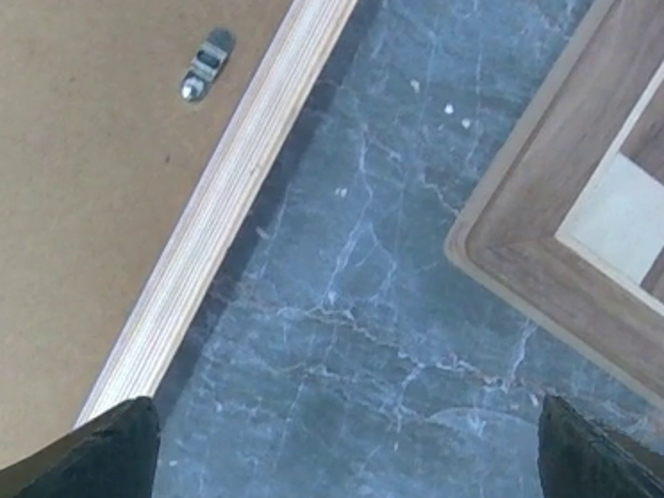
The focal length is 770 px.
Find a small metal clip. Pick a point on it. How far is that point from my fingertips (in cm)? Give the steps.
Where the fingertips would meet: pixel (345, 413), depth: about 14.9 cm
Small metal clip: pixel (215, 49), depth: about 22.7 cm
Forward = object depth - fingertip depth = 22.7 - 14.9 = 7.8 cm
Right of the fingertips: about -3.9 cm
Down from the fingertips: about -9.8 cm
Straight-line distance = sqrt(forward^2 + right^2 + down^2) = sqrt(7.8^2 + (-3.9)^2 + (-9.8)^2) = 13.1 cm
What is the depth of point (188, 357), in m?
0.24
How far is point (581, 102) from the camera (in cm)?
23.4
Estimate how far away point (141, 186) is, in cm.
23.0
